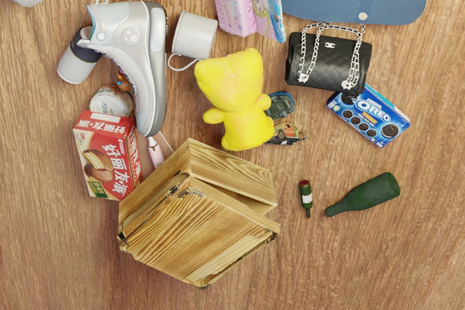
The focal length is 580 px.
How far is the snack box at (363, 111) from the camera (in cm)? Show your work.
Opposite edges: (335, 93), (393, 139)
Physical size ≈ 14.6 cm
Size in pixels = sqrt((393 - 335)^2 + (139 - 93)^2) = 74 px
Distance from the camera = focal length * physical size / size in pixels = 580 * 14.6 / 74 = 114.4 cm
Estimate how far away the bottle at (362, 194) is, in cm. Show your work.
Opposite edges: (324, 213), (397, 181)
Physical size ≈ 17.0 cm
Size in pixels = sqrt((397 - 324)^2 + (213 - 181)^2) = 80 px
Distance from the camera = focal length * physical size / size in pixels = 580 * 17.0 / 80 = 123.2 cm
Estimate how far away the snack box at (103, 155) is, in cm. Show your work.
Opposite edges: (107, 114), (107, 199)
Physical size ≈ 18.5 cm
Size in pixels = 199 - 114 = 85 px
Distance from the camera = focal length * physical size / size in pixels = 580 * 18.5 / 85 = 126.2 cm
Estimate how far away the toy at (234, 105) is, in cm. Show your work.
Opposite edges: (226, 55), (247, 150)
Physical size ≈ 18.1 cm
Size in pixels = sqrt((247 - 226)^2 + (150 - 55)^2) = 97 px
Distance from the camera = focal length * physical size / size in pixels = 580 * 18.1 / 97 = 108.2 cm
